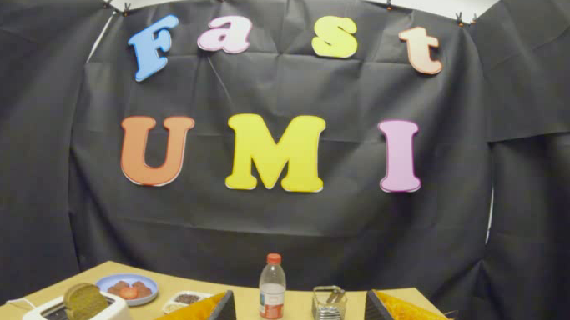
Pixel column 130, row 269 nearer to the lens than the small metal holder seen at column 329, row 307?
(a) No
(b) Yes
a
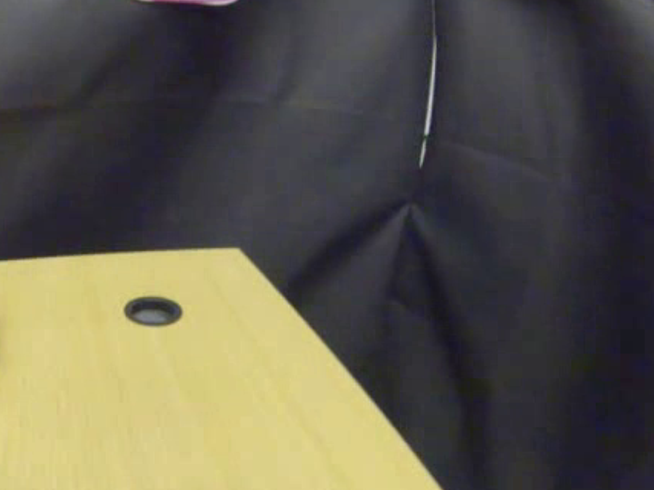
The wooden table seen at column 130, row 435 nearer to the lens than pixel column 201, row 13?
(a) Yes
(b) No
a
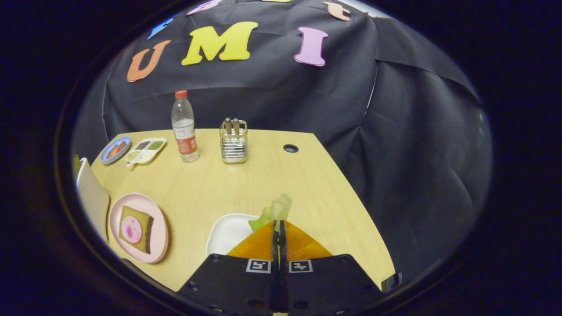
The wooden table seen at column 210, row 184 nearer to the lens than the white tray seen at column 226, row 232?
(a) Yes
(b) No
b
